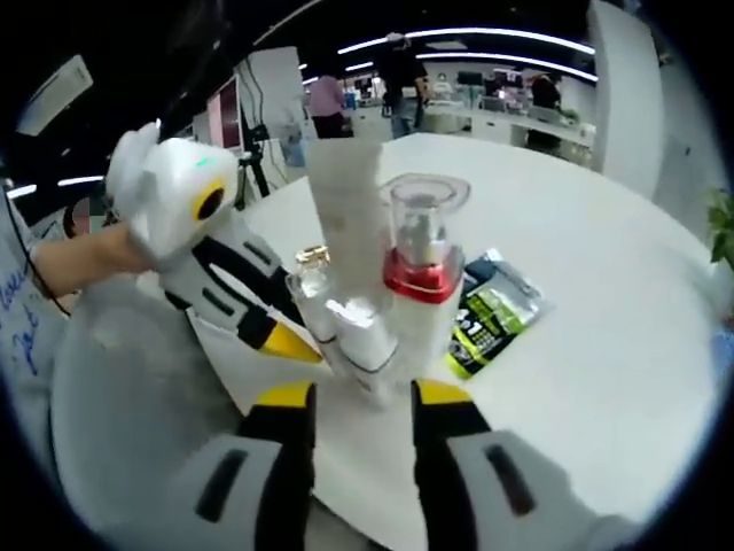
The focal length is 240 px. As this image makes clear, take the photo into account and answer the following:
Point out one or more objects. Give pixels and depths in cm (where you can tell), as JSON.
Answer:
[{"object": "red-collared bottle", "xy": [419, 258], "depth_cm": 10.5}, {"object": "small gold jar", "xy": [310, 270]}]

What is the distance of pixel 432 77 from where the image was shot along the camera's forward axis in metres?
3.70

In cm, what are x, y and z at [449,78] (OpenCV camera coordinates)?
(176.9, -410.8, 360.0)

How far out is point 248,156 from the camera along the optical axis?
1.781 feet

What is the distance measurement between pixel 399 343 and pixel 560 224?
40.9 centimetres

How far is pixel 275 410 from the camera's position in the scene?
0.242 ft

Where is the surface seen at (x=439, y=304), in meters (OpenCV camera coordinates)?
(0.035, 0.015, 0.110)

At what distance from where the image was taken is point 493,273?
26.6 centimetres

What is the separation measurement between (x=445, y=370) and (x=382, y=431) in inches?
3.03

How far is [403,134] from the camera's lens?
2.07 metres

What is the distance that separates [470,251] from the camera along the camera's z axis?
0.31 m

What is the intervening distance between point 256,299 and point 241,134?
0.47m

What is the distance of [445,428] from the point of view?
0.232 ft

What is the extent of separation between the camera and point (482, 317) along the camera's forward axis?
22.4 cm

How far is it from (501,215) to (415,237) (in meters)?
0.36

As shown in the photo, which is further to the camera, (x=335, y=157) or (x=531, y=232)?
(x=531, y=232)

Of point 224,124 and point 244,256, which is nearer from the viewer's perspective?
point 244,256

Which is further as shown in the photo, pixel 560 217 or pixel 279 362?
pixel 560 217
